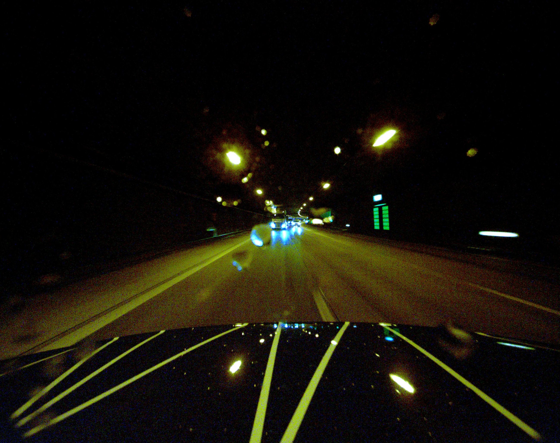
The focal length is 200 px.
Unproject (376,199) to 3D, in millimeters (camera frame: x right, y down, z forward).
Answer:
(9384, -2411, 19456)

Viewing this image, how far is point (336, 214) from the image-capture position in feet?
115

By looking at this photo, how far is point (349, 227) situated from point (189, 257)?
913 inches

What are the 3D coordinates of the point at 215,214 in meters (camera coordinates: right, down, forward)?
(-6.49, -0.86, 19.36)

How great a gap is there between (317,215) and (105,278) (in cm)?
5540

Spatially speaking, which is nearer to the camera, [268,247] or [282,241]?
[268,247]

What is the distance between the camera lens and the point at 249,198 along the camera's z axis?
2694 centimetres

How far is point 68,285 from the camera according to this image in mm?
5251

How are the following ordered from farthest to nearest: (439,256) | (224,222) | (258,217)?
(258,217)
(224,222)
(439,256)

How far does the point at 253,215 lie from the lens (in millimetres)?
43539

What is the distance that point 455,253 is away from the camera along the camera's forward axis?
8.88 m

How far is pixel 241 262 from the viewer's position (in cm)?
804

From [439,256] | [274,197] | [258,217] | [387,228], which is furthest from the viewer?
[258,217]

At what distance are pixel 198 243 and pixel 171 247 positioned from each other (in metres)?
2.82

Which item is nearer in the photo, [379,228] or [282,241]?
[282,241]

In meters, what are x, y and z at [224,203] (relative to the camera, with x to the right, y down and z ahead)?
(-6.70, -2.33, 23.21)

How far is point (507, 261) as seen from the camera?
699cm

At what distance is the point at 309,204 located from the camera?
45.5 metres

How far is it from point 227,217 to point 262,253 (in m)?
15.4

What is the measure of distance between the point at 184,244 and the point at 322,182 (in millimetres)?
12442

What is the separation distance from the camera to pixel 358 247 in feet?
37.4

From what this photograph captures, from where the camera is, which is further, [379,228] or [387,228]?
[379,228]

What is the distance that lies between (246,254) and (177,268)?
11.1ft
